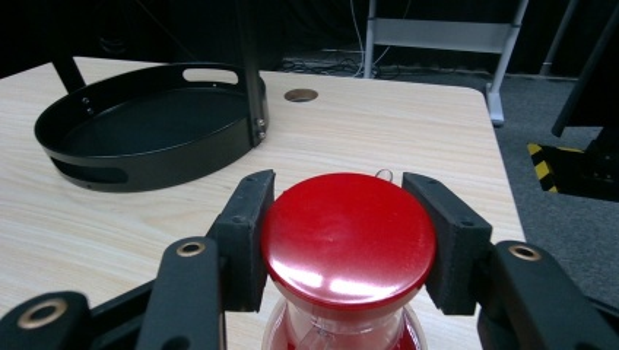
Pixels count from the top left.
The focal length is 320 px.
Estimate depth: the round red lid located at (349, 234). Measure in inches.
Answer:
2.9 in
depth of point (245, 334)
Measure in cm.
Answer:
18.9 cm
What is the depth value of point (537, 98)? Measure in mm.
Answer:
1819 mm
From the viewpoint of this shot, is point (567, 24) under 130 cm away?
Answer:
No
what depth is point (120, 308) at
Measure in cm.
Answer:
6.4 cm
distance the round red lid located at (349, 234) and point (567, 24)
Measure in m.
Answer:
2.499 m
